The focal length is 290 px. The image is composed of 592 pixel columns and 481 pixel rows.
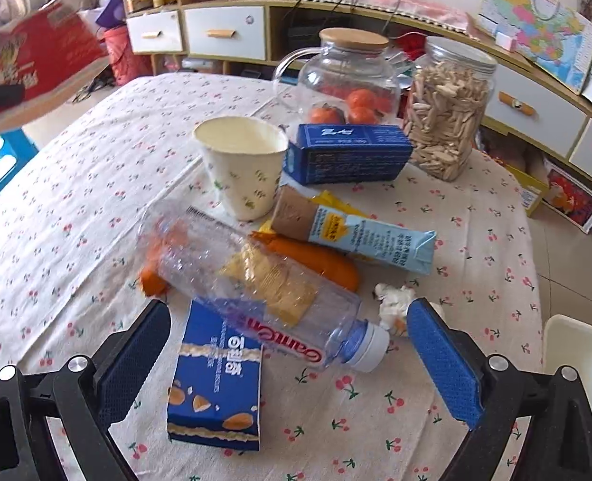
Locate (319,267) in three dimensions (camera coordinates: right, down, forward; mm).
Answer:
(17, 19, 209)

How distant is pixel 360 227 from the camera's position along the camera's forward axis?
0.194m

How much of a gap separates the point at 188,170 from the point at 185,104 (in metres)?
0.178

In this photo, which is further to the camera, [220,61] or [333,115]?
[220,61]

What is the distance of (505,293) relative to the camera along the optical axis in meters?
0.226

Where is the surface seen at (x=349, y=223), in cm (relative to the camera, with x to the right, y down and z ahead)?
(3.6, -1.1, 19.4)

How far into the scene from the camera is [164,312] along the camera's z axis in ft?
0.328

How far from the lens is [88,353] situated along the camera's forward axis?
0.180 m

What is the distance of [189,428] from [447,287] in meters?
0.226

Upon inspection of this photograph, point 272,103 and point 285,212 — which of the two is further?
point 272,103

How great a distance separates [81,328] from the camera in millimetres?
191

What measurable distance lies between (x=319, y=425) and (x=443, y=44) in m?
0.360

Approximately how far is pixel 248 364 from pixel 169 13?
4.094 ft

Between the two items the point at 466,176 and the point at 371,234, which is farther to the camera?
the point at 466,176

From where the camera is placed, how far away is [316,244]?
0.668ft

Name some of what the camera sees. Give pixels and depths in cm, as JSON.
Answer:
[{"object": "plastic bottle", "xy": [256, 287], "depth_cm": 17.3}]

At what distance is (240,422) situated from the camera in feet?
0.478

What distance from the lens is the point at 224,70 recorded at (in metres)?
0.978
